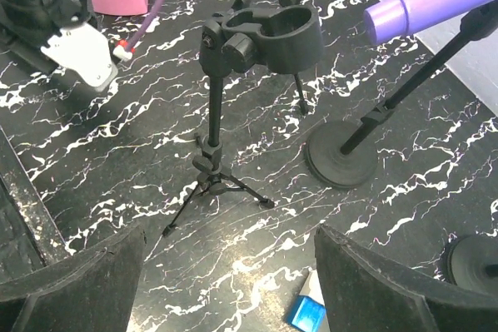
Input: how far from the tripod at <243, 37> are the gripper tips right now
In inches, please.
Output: Roughly 3.7in.
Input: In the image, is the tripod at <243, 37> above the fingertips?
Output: Yes.
